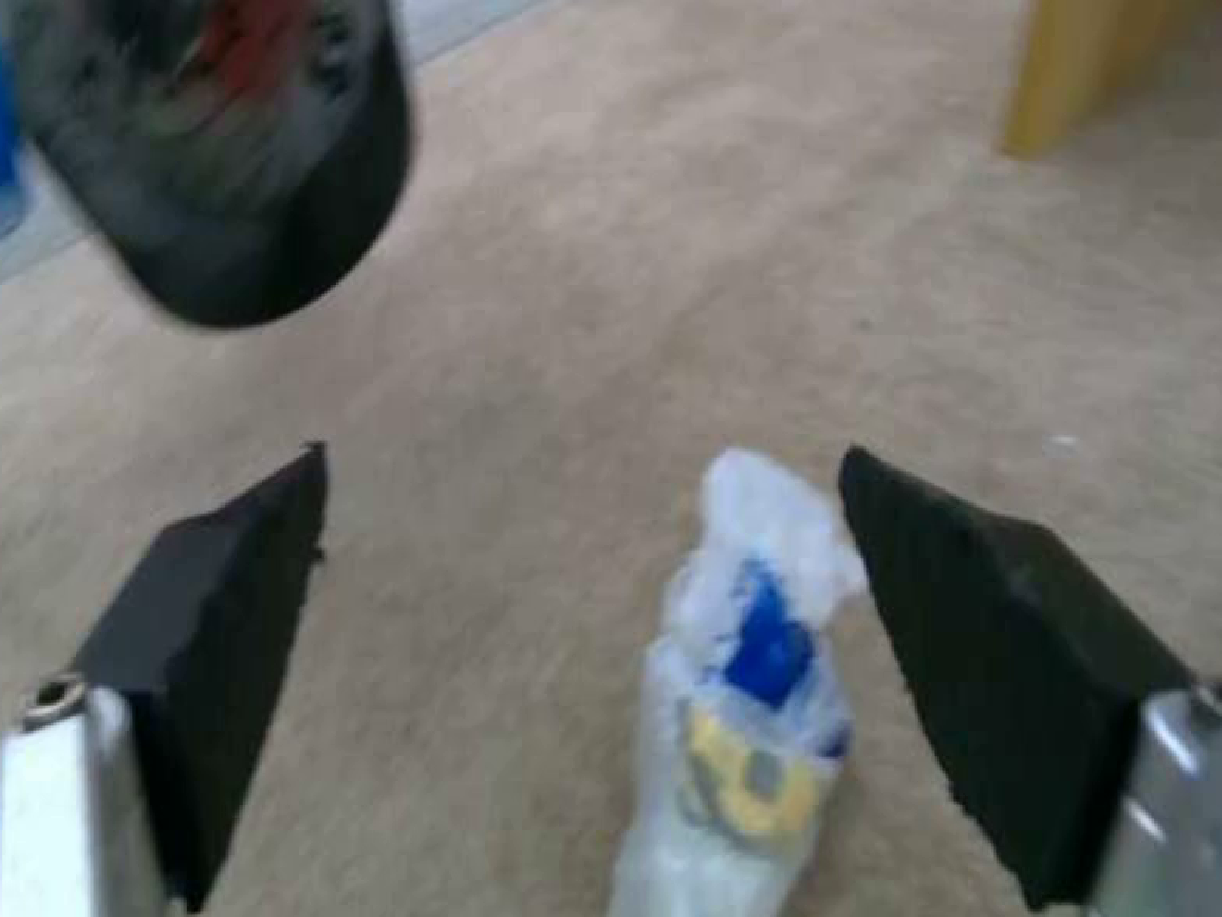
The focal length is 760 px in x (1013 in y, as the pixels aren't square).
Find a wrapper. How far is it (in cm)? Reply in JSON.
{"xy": [739, 728], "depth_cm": 25.0}
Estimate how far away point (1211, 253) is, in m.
0.467
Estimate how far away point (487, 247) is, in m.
0.599
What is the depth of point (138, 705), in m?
0.081
